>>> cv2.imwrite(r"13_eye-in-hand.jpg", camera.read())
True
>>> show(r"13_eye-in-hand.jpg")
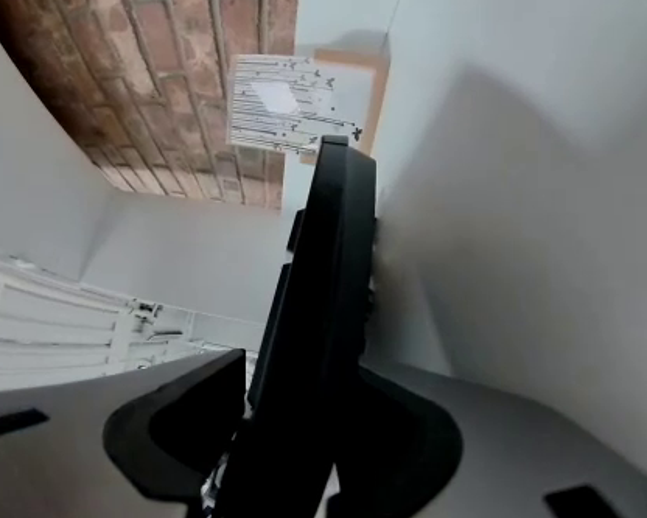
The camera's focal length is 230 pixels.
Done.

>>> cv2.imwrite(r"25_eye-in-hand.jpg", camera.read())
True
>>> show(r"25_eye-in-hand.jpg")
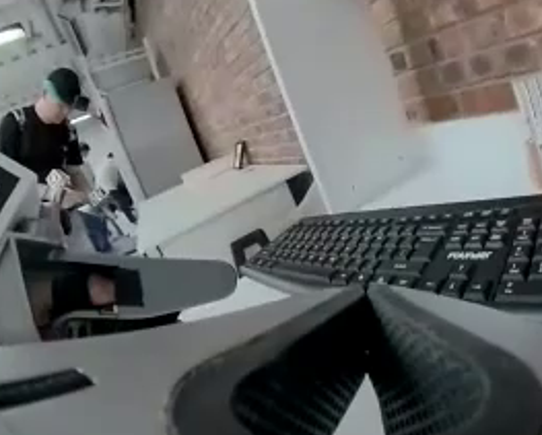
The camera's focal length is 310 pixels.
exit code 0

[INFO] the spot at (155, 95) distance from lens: 232 cm
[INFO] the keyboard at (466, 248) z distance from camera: 22 cm
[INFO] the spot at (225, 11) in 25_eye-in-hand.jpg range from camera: 115 cm
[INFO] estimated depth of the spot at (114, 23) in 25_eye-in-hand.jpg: 292 cm
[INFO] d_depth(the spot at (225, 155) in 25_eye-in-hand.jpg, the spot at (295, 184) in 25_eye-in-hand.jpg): 91 cm
